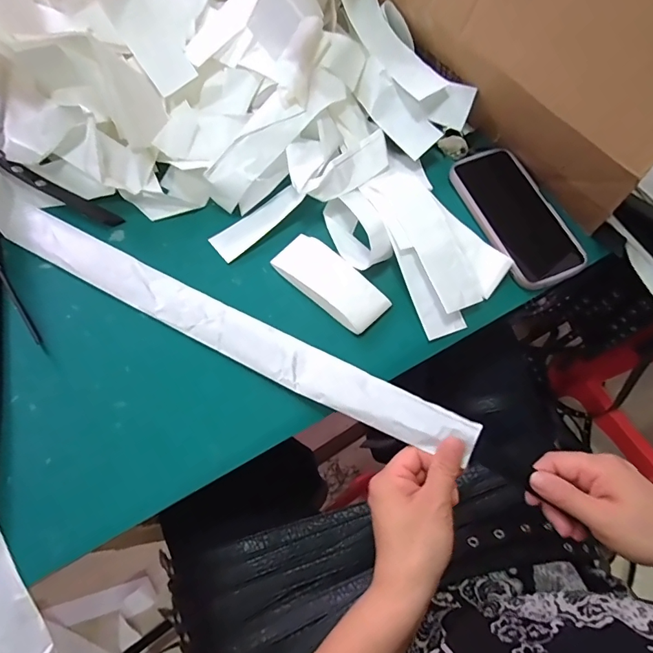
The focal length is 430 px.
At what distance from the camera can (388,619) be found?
29.1cm

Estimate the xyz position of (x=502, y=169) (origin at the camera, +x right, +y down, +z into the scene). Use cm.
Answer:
(20.8, -18.6, 50.9)

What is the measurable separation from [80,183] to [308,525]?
0.442 meters

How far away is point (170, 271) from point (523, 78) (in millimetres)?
470

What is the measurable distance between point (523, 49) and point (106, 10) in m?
0.467

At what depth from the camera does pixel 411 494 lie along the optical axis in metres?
0.318

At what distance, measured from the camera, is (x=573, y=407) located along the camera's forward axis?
3.621 ft

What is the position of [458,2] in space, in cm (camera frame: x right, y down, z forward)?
(13.4, -33.0, 44.0)

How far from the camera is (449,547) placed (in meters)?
0.303

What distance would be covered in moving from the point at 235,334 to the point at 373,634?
0.842ft

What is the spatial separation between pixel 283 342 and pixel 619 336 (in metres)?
0.746

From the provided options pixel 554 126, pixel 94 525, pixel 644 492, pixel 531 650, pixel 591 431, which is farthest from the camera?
pixel 591 431

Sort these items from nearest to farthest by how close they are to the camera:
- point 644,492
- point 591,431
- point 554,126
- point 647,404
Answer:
1. point 644,492
2. point 554,126
3. point 591,431
4. point 647,404

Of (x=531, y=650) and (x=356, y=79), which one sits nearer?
(x=531, y=650)

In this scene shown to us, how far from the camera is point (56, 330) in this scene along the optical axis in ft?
1.357

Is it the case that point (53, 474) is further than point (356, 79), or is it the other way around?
point (356, 79)

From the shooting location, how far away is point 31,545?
0.345 meters

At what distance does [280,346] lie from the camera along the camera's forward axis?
0.400 m

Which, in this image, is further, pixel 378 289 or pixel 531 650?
pixel 378 289

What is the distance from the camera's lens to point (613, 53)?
41.9 centimetres

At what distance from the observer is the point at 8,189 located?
47.0 centimetres

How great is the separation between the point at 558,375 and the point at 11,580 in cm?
113.3

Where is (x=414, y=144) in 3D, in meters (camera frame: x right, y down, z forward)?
(0.099, -0.206, 0.489)
